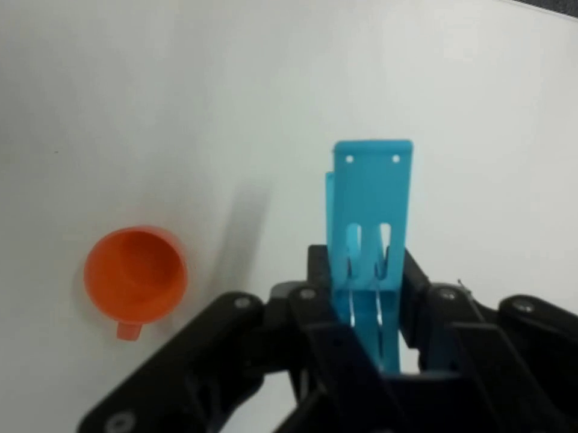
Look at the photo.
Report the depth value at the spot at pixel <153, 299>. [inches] 11.1 inches
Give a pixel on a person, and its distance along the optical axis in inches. This photo doesn't show any person.
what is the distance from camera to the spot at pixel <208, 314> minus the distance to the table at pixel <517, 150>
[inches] -7.4 inches
